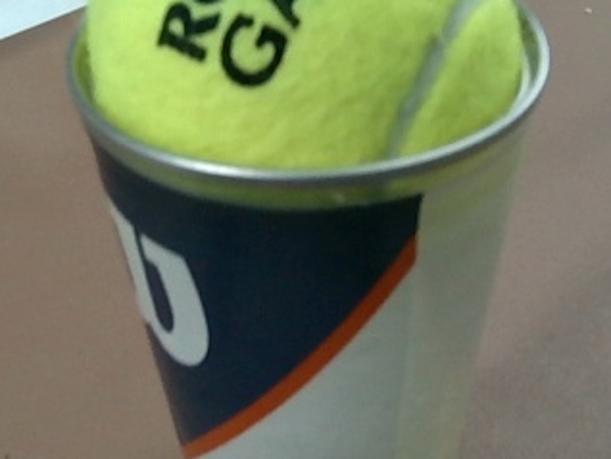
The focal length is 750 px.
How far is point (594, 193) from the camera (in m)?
0.410
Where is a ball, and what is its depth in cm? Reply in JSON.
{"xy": [298, 2], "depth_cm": 9.7}
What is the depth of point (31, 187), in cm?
42.0
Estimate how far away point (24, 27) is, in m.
0.571
